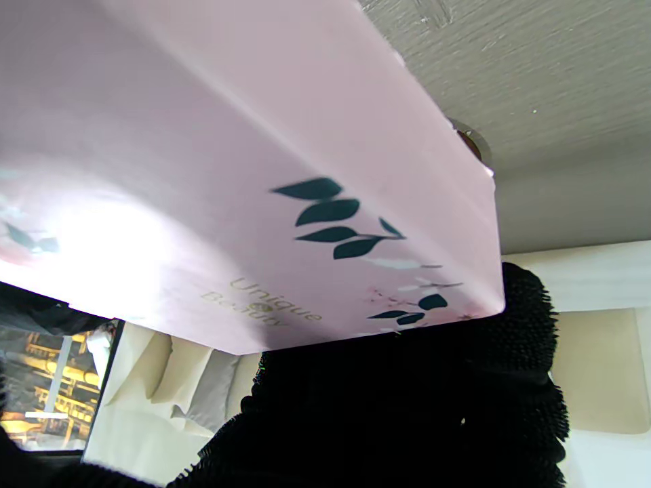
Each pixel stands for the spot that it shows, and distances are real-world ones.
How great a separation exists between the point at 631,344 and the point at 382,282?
397mm

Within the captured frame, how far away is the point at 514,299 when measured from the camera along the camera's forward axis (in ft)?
0.307

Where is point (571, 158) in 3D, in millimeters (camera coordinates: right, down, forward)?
(165, -57, 256)

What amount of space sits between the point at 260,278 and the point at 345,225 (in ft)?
0.087

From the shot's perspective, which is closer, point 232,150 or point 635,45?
point 232,150

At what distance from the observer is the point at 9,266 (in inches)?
3.18

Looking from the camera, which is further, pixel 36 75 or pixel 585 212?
pixel 585 212

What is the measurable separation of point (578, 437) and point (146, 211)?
17.20 inches

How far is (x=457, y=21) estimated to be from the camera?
0.549 feet

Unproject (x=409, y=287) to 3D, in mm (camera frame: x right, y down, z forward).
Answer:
(17, 9, 78)

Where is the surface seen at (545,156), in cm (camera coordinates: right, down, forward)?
(14.8, -5.9, 25.6)

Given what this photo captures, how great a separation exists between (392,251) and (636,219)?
1.203 feet

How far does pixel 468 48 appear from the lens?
180mm

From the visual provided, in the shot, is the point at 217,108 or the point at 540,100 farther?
the point at 540,100

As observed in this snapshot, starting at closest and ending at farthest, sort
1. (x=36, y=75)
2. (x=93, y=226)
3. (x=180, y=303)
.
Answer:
(x=36, y=75)
(x=93, y=226)
(x=180, y=303)

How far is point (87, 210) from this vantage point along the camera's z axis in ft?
0.200

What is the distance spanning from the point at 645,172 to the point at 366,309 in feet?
0.903

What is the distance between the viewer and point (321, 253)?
2.69 inches

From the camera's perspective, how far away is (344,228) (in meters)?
0.062

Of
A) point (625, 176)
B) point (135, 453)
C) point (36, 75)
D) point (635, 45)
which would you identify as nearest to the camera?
point (36, 75)

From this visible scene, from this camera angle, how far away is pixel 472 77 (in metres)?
0.198

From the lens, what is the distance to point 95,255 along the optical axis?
0.243 feet

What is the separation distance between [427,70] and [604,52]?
76 mm
